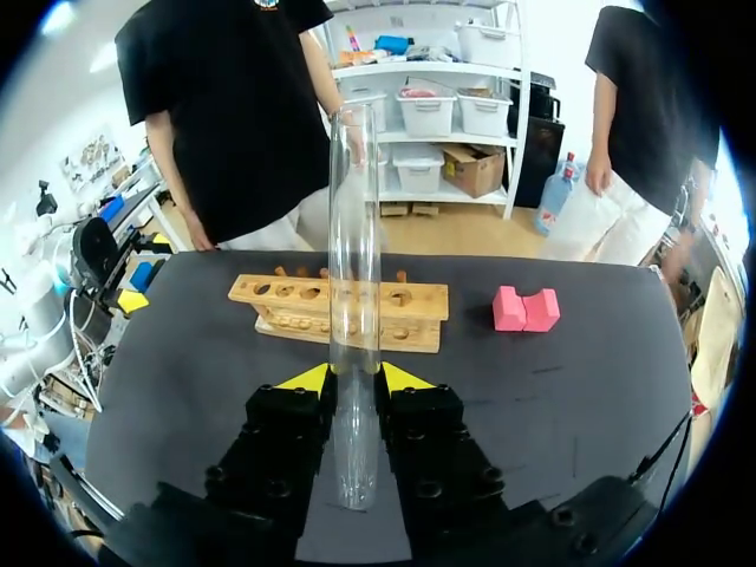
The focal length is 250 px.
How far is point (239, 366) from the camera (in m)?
0.290
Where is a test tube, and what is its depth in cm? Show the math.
Position in the image: (356, 207)
Edges: (331, 307), (378, 307)
Span in the image = 378 − 331 = 47 px
Physical span ≈ 1.9 cm
Depth = focal length × physical span / span in the image = 250 × 1.9 / 47 = 10.1 cm
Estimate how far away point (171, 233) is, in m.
1.315
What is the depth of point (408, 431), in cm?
6.5
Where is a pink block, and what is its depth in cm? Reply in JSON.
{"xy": [541, 307], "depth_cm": 24.7}
